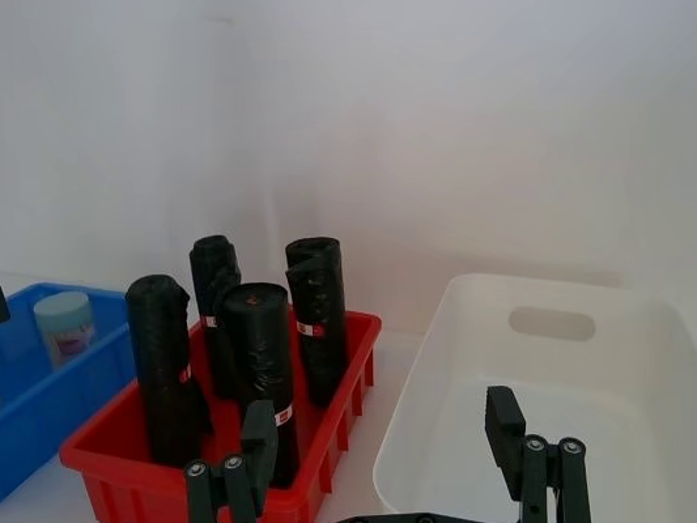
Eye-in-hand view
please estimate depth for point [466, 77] 49.0 cm
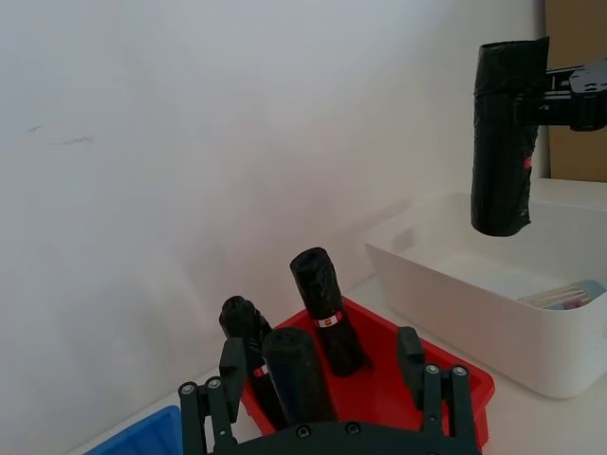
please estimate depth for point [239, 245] 52.5 cm
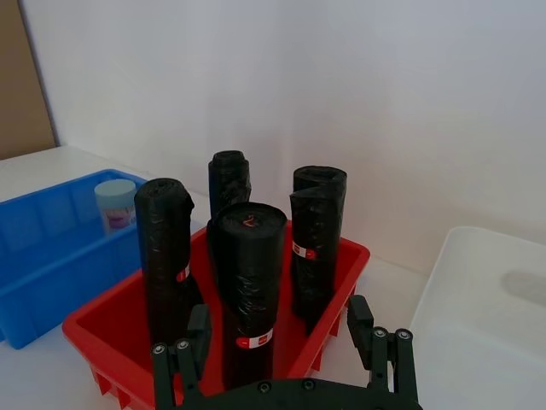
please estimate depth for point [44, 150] 74.1 cm
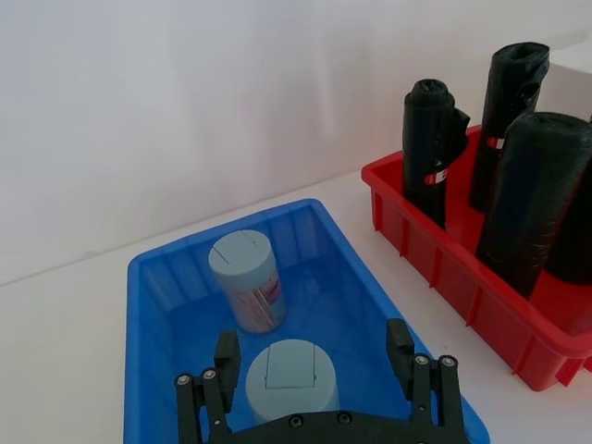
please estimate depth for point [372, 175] 35.6 cm
